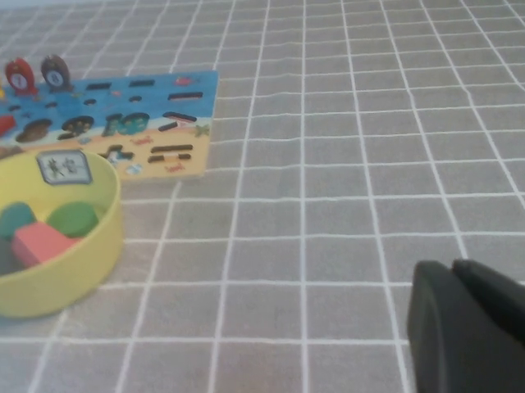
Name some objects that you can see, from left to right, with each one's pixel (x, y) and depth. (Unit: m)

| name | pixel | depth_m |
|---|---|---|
| red toy figure | [19, 74] | 0.505 |
| red block | [38, 242] | 0.297 |
| yellow round bowl | [50, 286] | 0.275 |
| green round block | [72, 219] | 0.339 |
| blue beach puzzle board | [159, 125] | 0.442 |

